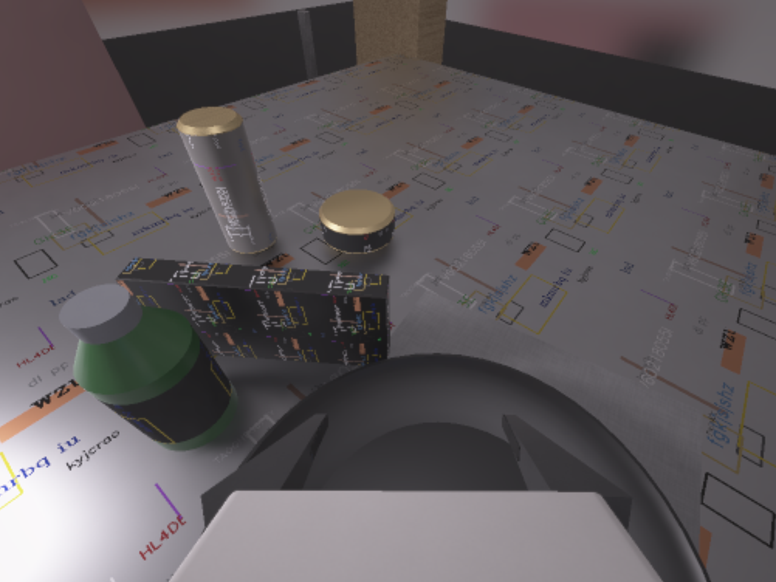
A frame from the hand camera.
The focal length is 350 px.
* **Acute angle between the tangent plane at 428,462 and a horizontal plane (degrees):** 0°
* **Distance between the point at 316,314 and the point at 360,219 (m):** 0.165 metres
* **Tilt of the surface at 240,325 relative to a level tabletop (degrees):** 90°
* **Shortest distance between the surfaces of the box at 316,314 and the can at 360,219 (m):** 0.119 metres
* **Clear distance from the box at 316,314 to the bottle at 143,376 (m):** 0.018 metres
